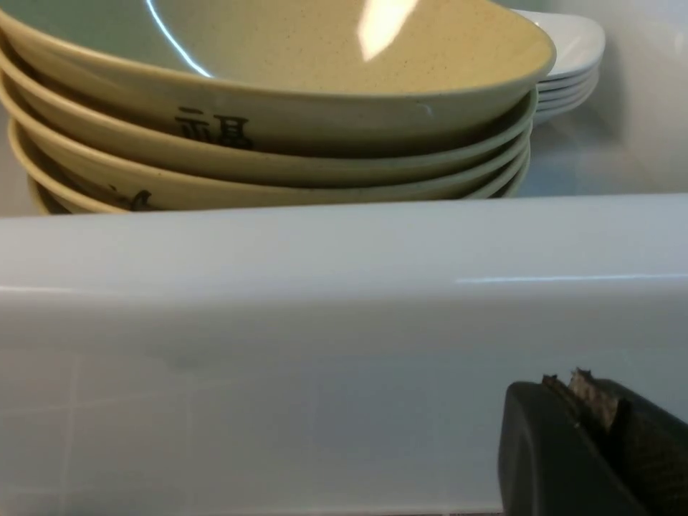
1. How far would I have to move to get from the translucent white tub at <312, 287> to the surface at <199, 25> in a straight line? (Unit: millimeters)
268mm
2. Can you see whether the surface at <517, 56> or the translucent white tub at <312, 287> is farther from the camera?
the surface at <517, 56>
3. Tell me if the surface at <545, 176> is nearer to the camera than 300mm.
no
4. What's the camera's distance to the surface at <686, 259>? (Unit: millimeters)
116mm
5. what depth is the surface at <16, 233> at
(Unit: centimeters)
12.1cm
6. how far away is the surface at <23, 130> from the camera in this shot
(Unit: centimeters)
21.4cm
